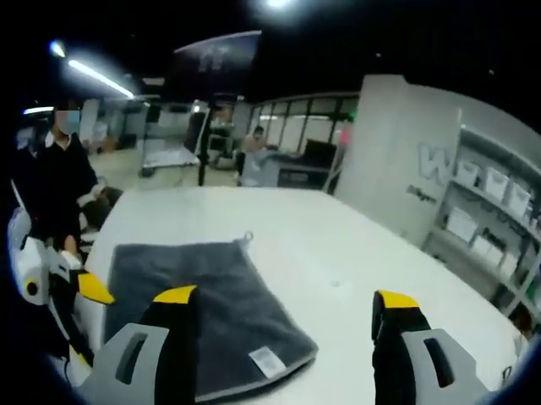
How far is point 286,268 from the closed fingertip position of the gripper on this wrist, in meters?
0.31

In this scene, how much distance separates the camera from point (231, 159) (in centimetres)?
403.4

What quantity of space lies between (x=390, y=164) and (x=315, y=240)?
2346 millimetres

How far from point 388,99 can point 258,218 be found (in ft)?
9.35

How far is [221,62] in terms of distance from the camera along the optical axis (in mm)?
564

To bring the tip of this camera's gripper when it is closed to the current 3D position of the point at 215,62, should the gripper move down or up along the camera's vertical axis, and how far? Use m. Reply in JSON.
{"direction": "up", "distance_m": 0.733}

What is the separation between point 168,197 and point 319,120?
4255 millimetres

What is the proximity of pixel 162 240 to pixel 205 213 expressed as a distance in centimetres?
21.3

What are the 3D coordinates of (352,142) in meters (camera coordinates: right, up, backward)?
(1.197, 1.123, -2.654)

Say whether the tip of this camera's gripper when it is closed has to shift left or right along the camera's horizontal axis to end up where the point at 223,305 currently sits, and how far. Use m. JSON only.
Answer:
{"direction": "left", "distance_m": 0.106}

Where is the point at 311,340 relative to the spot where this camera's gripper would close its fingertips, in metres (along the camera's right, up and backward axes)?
(0.038, -0.154, -0.101)

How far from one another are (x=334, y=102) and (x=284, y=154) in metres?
2.27

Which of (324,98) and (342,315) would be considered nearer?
(342,315)

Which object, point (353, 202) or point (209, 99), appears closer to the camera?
point (209, 99)

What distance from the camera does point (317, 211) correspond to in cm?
83.6

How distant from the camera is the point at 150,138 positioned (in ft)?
10.10

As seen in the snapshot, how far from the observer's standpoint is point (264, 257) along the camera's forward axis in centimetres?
44.4

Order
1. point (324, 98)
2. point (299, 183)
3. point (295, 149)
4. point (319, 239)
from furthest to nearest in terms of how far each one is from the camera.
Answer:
point (295, 149), point (324, 98), point (299, 183), point (319, 239)

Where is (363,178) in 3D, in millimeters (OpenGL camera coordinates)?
(1309, 495, -2582)

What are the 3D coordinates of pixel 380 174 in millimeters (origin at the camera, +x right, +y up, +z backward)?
(1504, 536, -2362)

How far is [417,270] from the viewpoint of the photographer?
0.50 meters

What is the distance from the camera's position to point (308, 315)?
30.1 cm

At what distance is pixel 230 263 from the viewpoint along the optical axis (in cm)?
38.8

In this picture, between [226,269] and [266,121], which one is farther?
[266,121]

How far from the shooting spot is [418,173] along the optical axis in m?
1.89

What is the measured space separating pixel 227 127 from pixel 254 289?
487.3cm

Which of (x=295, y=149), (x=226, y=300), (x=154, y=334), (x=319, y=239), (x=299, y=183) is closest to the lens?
(x=154, y=334)
